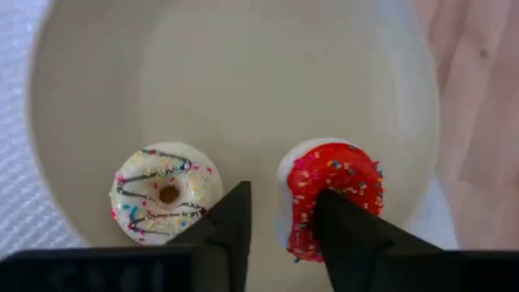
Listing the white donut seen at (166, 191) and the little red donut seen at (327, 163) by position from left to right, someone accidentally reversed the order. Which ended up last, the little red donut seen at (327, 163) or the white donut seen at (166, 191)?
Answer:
the white donut
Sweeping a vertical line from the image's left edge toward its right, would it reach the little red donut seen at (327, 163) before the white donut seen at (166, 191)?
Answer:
no
